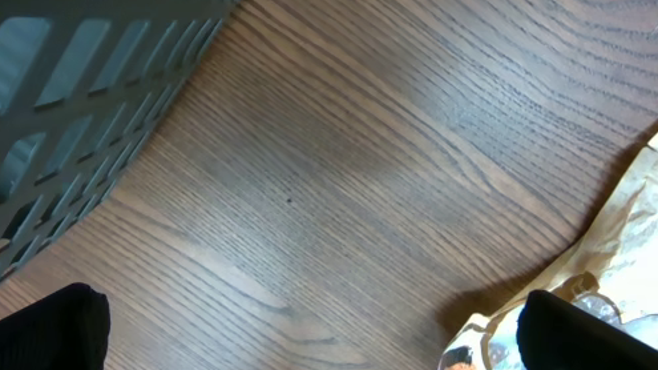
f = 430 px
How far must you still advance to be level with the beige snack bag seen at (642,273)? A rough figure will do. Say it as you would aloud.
eleven centimetres
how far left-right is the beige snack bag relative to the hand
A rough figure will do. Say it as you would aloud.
right by eighteen centimetres
